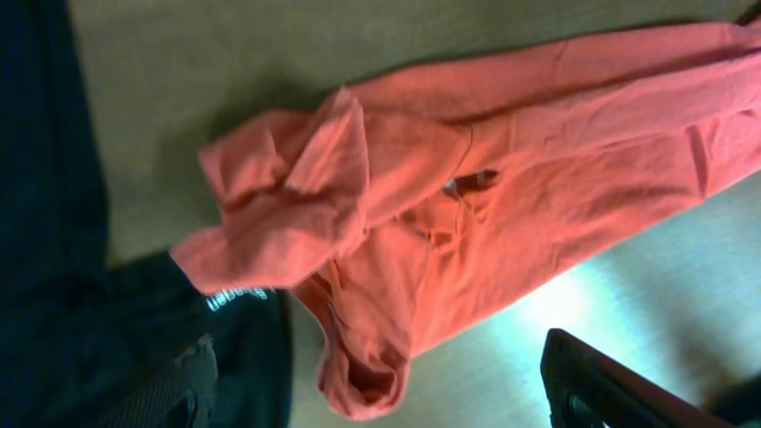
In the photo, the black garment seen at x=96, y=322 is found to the left of the gripper.
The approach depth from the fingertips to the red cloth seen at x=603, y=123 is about twenty-five centimetres.
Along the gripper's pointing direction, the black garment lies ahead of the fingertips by thirteen centimetres.
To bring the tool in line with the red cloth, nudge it right.
